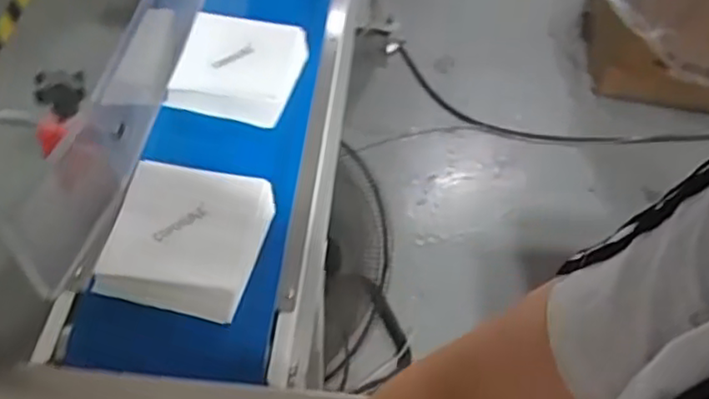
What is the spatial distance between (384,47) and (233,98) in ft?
4.759

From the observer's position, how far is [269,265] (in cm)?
56.3

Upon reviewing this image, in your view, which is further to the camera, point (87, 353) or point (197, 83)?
point (197, 83)

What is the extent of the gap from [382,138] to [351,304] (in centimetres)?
56.5

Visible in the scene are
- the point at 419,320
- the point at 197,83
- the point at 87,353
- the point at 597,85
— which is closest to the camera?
the point at 87,353

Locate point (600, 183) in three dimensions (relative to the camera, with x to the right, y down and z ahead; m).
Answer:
(0.664, -0.044, 1.790)

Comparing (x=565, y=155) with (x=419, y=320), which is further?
(x=565, y=155)

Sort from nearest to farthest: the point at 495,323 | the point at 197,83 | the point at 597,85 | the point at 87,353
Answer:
the point at 495,323, the point at 87,353, the point at 197,83, the point at 597,85

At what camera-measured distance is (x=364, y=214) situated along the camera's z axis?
1.504m

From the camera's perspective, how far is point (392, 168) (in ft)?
5.578

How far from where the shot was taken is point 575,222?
68.23 inches

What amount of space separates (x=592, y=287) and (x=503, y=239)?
4.766 ft

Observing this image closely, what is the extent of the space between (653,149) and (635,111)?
0.219 meters

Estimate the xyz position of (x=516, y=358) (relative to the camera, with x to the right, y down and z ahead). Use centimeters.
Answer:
(7.8, 7.6, 31.9)

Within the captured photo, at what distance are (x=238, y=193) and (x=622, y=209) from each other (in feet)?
4.735

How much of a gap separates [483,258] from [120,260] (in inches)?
49.41

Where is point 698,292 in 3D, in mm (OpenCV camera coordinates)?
(119, 32, 228)

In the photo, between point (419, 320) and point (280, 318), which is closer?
point (280, 318)

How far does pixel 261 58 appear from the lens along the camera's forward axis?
70.2 cm

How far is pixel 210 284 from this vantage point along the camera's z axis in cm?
52.2

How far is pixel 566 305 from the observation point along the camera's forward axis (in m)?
0.283

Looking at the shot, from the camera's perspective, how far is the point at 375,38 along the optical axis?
203.8cm

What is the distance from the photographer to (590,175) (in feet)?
5.924
